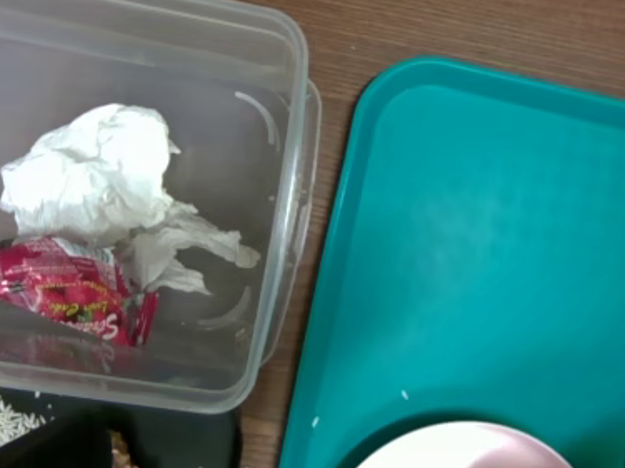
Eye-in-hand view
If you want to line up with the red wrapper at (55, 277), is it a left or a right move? left
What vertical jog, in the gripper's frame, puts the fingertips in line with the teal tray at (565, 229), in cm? 7.5 cm down
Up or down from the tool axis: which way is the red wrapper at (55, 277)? down
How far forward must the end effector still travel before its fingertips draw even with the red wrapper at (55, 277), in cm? 17.9 cm
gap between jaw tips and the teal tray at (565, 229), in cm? 29.6 cm
